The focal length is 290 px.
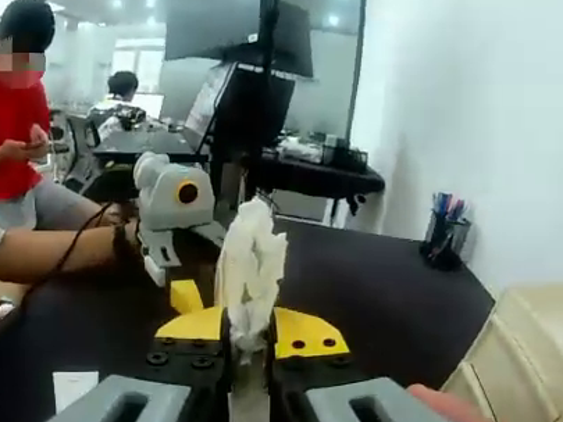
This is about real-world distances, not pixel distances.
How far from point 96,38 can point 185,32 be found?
2.799 m

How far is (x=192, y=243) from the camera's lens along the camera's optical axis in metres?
0.314

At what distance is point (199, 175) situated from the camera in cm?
29.5

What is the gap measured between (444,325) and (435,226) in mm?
250

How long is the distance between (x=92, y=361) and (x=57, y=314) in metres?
0.085

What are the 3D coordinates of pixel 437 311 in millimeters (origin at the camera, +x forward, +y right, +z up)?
(395, 243, -163)

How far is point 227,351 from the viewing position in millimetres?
85

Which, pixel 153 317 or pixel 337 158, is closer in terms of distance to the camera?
pixel 153 317

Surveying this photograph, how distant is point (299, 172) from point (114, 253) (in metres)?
1.013

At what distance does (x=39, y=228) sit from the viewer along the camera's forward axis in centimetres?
76.0

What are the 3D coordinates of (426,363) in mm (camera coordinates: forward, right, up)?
(293, 177, -189)

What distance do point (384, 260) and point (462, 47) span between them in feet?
2.009

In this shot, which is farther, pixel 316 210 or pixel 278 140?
pixel 316 210

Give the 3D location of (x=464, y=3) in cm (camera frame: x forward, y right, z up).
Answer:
(54.2, 53.2, 54.1)

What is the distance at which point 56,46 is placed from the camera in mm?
2429

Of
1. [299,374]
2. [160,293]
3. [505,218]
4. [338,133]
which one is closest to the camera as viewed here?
[299,374]

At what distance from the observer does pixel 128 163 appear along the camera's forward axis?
0.560 metres

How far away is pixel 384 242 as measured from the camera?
2.072 feet

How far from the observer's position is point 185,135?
2.623ft

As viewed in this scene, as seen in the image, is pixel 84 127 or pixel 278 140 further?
pixel 84 127

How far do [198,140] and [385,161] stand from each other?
3.188 ft

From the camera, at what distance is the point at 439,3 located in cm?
69.9

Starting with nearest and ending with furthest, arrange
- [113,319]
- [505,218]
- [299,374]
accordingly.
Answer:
[299,374] < [113,319] < [505,218]
